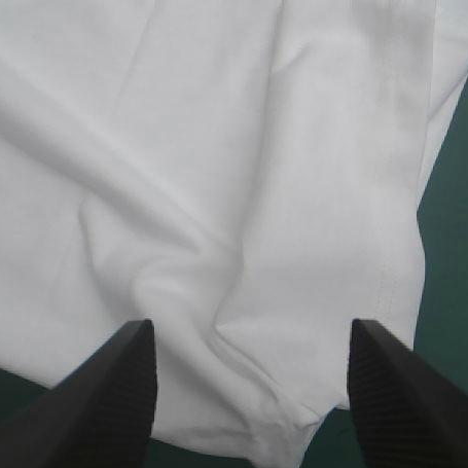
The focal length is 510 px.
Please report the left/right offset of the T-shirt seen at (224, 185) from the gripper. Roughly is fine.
Seen from the wrist camera, the T-shirt seen at (224, 185) is offset from the fingertips by 0.01 metres to the left.
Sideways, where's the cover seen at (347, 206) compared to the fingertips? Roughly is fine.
The sideways correction needed to align the end effector with the cover seen at (347, 206) is 0.05 metres to the right.
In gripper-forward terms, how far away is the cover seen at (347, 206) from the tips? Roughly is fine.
Depth-wise, along the approach, the cover seen at (347, 206) lies in front of the fingers by 0.13 metres.
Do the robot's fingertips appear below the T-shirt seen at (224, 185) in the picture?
Yes.
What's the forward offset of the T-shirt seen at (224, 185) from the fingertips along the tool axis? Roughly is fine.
The approach-axis offset between the TCP and the T-shirt seen at (224, 185) is 0.15 metres.
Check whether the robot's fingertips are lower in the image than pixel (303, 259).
Yes.
